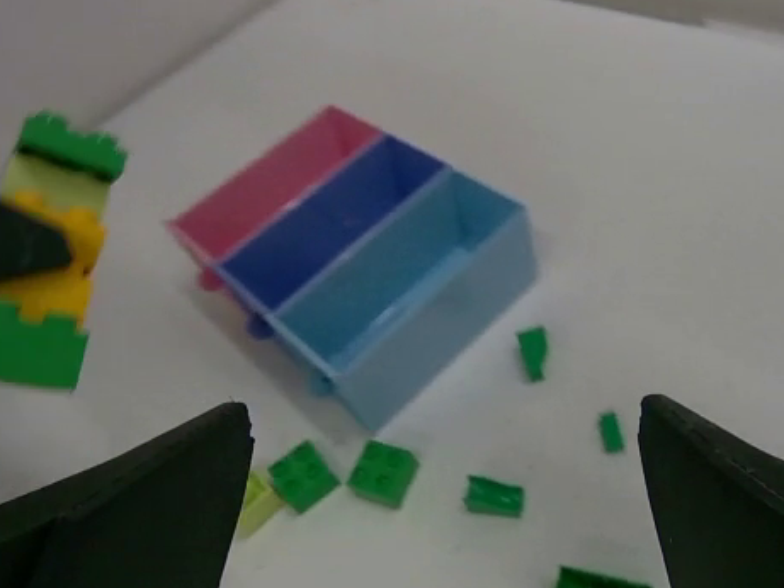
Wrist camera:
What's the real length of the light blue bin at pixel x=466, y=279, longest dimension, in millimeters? approximately 174mm
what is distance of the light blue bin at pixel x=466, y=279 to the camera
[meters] approximately 0.421m
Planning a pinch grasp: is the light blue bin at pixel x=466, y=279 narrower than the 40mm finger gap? nope
